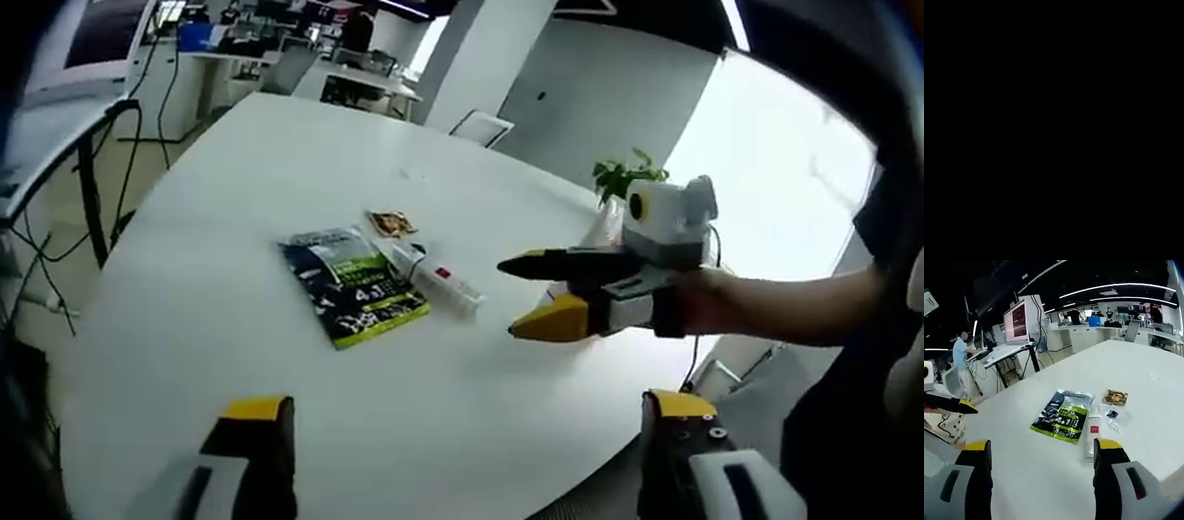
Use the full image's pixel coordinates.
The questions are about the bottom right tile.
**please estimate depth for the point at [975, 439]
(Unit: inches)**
9.4 inches

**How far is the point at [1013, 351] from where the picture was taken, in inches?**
19.2 inches

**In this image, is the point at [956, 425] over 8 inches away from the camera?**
yes

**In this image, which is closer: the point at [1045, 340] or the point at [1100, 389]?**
the point at [1100, 389]

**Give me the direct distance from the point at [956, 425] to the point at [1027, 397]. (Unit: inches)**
18.9 inches

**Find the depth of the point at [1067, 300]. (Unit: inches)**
161.1 inches

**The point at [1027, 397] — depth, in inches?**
14.5 inches

